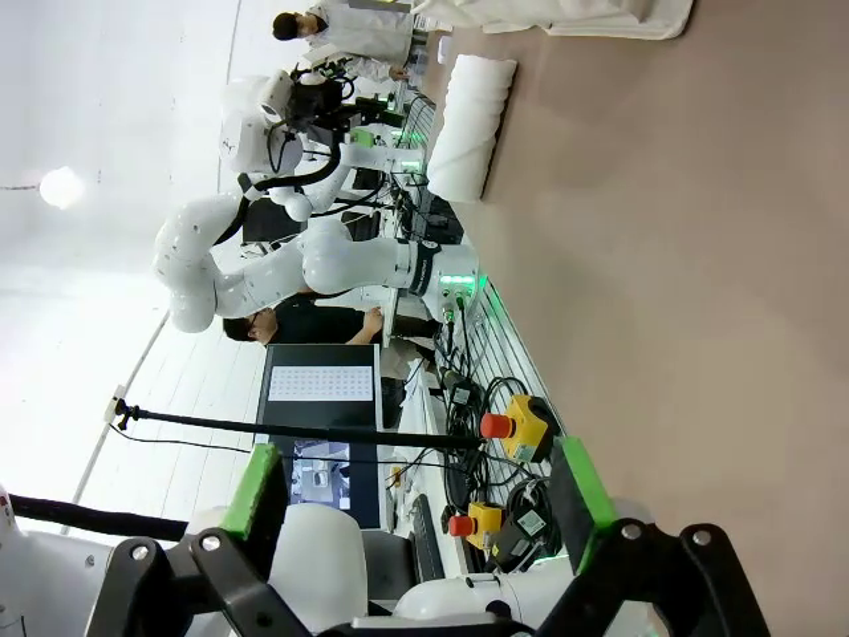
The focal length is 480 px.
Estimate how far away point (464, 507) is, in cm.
95.3
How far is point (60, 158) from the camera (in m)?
3.76
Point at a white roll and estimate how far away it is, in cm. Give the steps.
Location: (471, 109)
Edge pixels: (443, 121), (496, 135)
Apparent size = sqrt((496 - 443)^2 + (135 - 121)^2) = 55 px
Actual size ≈ 7.5 cm
Depth = focal length * actual size / apparent size = 480 * 7.5 / 55 = 65.5 cm
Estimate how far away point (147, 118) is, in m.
3.97
